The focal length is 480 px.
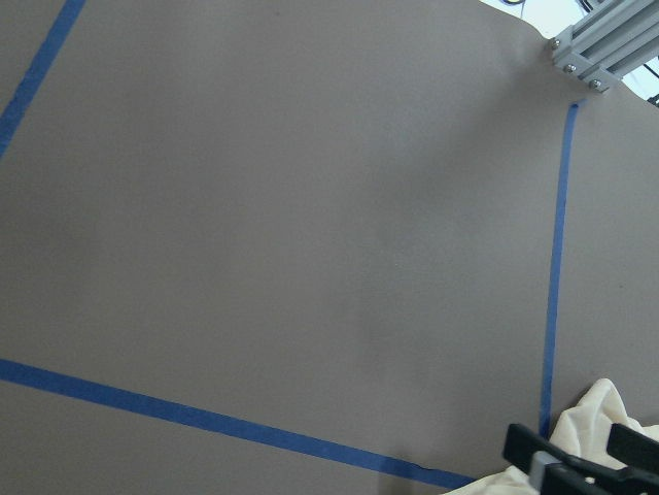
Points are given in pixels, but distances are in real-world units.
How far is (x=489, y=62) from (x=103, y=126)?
1.057 feet

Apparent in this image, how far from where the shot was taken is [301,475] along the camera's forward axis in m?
0.285

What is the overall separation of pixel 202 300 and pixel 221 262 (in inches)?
1.04

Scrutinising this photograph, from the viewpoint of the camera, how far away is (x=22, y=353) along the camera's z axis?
0.249 m

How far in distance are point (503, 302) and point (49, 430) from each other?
30.7 cm

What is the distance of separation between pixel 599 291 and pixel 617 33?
0.222 metres

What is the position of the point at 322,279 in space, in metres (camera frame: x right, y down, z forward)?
(-0.005, 0.020, 0.319)

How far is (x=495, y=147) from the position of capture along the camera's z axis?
40.3 centimetres

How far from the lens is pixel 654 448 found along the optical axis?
24.9 cm

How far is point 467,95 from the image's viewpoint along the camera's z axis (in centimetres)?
40.5

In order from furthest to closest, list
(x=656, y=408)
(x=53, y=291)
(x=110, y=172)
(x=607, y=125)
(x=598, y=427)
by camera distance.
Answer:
(x=607, y=125)
(x=656, y=408)
(x=598, y=427)
(x=110, y=172)
(x=53, y=291)

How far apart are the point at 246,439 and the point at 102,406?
0.081 m

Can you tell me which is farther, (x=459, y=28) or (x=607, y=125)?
(x=607, y=125)

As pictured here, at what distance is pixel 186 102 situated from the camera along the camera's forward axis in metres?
0.314

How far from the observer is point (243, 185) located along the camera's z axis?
12.38 inches

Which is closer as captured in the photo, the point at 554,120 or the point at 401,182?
the point at 401,182

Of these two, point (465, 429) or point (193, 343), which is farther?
point (465, 429)

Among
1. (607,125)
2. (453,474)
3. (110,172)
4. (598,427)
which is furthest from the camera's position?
(607,125)

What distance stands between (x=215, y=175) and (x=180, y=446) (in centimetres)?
16.3

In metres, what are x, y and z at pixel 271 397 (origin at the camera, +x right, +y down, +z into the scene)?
(-0.035, 0.089, 0.289)

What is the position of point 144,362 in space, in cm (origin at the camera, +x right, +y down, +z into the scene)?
(-10.4, 6.3, 26.9)

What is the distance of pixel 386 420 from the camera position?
0.312 m

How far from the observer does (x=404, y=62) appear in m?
0.388
